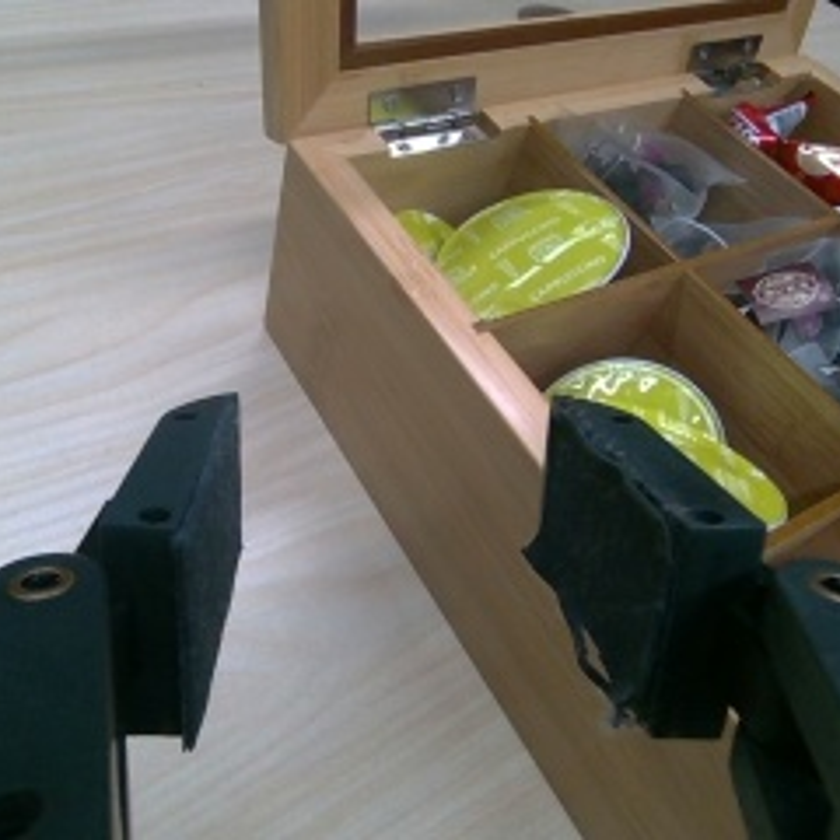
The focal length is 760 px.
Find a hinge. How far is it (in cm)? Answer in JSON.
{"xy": [428, 117], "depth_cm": 22.7}
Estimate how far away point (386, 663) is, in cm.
20.0
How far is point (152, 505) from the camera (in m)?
0.077
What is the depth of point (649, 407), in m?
0.190
